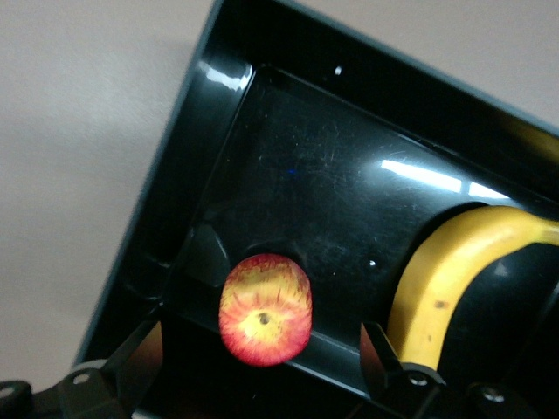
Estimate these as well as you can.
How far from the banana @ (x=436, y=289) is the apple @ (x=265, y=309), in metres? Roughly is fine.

~0.12 meters

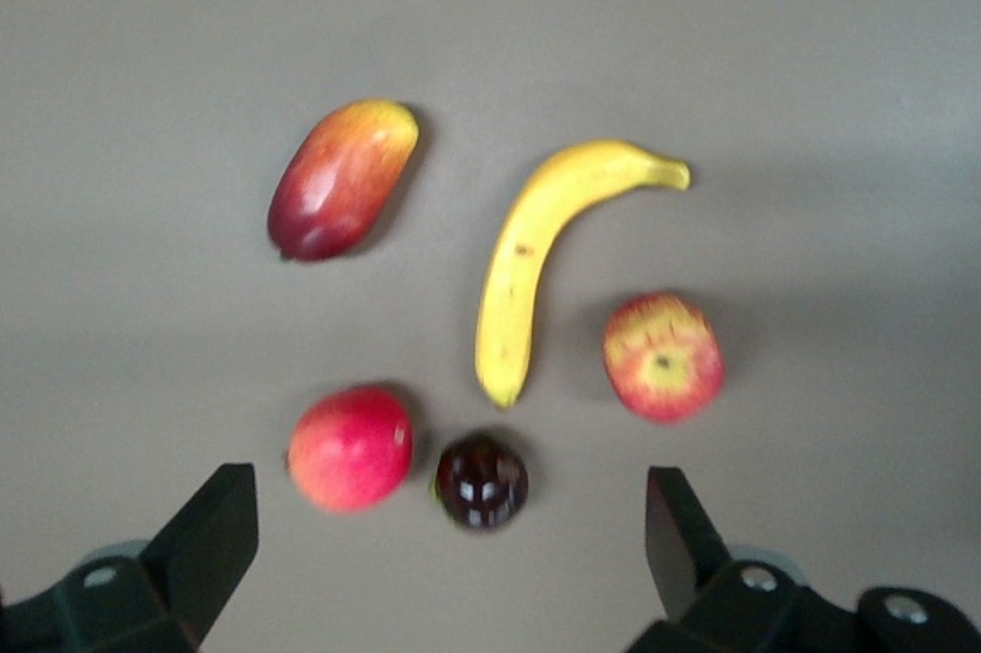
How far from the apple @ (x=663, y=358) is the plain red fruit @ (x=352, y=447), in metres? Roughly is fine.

~0.19 meters

